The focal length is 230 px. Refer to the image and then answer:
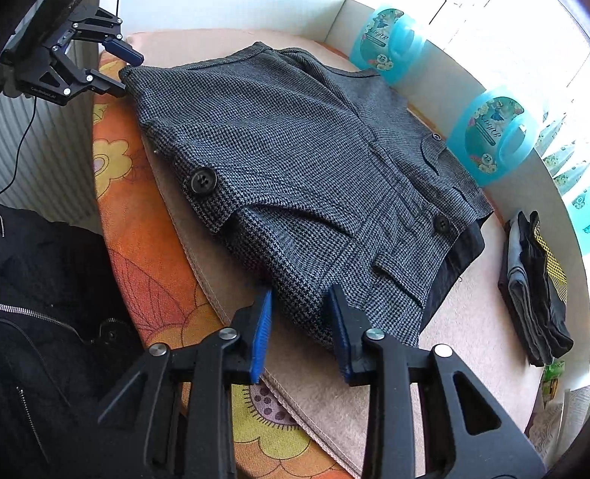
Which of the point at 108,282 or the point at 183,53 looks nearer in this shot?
the point at 108,282

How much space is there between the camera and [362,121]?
0.24 m

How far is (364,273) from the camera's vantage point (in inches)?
6.12

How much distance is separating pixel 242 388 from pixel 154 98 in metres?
0.24

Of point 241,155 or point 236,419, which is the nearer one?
point 236,419

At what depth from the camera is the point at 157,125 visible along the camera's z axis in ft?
0.46

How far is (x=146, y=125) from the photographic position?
0.475ft

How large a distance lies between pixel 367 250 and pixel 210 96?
19.8 centimetres

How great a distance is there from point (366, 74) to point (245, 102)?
0.34 meters

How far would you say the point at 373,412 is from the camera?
45mm

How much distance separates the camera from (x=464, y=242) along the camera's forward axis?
0.682 feet

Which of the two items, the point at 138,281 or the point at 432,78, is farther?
the point at 432,78

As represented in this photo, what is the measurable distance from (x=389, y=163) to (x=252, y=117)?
146 millimetres

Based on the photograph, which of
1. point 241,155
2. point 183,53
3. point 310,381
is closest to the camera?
point 310,381

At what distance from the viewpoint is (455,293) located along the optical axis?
0.20m

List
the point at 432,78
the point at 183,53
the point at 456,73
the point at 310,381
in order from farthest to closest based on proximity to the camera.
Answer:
the point at 432,78 → the point at 456,73 → the point at 183,53 → the point at 310,381

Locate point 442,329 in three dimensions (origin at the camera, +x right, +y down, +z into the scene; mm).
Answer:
(140, 87, 177)

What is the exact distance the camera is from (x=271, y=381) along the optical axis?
11.4cm

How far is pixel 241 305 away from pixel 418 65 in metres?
0.66

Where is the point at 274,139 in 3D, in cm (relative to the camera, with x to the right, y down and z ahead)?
(-1.7, -8.3, 17.9)

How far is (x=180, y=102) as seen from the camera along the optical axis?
16.6 centimetres

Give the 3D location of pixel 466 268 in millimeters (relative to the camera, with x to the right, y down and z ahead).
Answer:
(192, 34, 209)

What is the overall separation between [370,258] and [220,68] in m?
0.28
